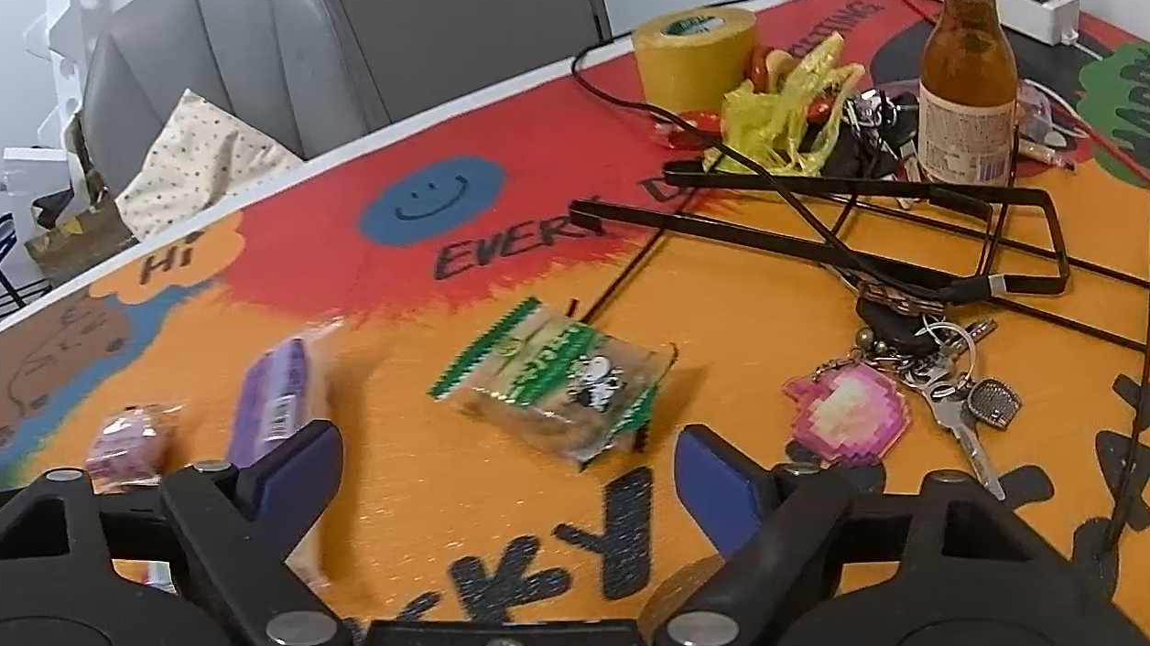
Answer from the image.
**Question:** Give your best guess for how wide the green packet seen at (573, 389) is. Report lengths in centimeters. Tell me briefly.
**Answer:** The span of the green packet seen at (573, 389) from edge to edge is 5.0cm.

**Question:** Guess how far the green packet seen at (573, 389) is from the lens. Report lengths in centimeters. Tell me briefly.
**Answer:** Relative to the camera, the green packet seen at (573, 389) sits at a depth of 24.1cm.

